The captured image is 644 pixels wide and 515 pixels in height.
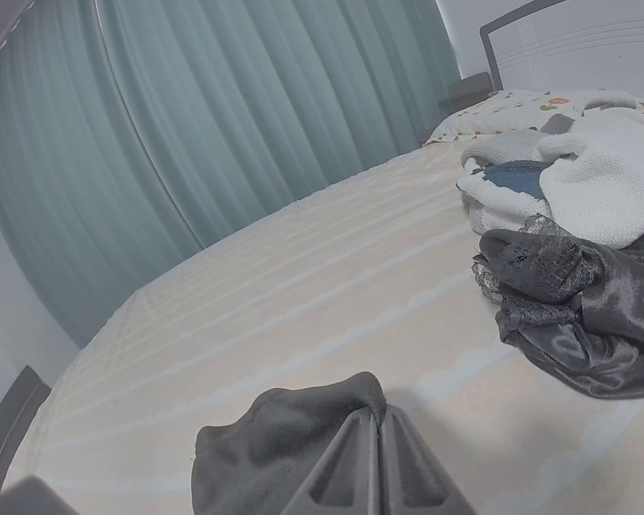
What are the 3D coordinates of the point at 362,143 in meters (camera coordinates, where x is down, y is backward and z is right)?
(-0.599, -1.249, 0.195)

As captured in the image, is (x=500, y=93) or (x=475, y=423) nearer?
(x=475, y=423)

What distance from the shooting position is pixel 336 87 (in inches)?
44.69

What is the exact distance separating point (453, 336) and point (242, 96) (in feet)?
4.572

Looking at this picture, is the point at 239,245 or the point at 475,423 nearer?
the point at 475,423

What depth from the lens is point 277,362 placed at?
0.211 metres

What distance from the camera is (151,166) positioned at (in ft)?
4.024

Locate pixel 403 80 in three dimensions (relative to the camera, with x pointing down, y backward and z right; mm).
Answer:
(-968, -1153, 399)

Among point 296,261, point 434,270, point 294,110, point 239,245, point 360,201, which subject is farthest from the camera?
point 294,110

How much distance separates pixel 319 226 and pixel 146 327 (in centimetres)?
45.8

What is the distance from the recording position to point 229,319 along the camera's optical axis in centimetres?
33.4

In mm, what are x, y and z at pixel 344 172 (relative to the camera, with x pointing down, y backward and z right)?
(-454, -1302, 108)

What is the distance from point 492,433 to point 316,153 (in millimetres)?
1335

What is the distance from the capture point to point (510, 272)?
0.106 meters

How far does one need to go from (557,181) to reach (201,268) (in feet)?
2.679

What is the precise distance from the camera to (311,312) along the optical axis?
25.4 centimetres

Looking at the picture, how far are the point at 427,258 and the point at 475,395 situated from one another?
15.7 cm

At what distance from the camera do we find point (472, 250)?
0.215 meters

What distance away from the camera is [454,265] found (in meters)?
0.208

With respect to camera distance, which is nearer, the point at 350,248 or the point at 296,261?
the point at 350,248

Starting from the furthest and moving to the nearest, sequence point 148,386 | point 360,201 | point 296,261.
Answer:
point 360,201, point 296,261, point 148,386

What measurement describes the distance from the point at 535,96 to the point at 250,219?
1.400m

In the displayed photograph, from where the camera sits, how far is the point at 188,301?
1.668ft
